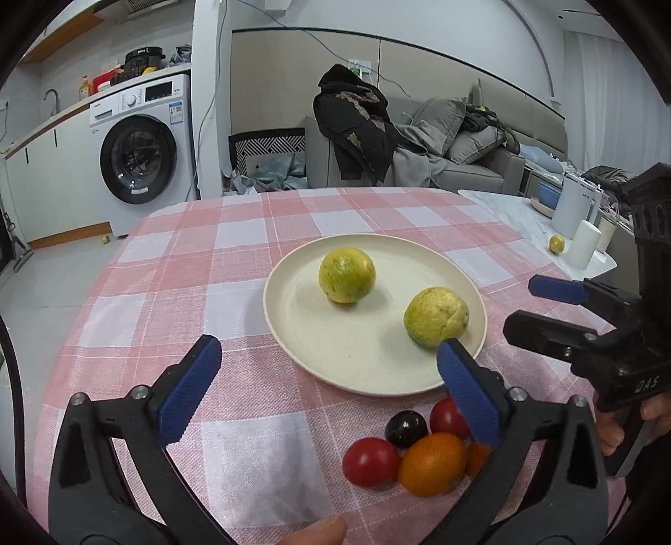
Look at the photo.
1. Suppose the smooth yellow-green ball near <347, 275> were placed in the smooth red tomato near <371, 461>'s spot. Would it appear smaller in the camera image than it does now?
No
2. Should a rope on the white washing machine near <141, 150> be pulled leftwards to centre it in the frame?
No
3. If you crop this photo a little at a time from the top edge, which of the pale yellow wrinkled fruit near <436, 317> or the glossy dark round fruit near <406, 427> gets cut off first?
The pale yellow wrinkled fruit
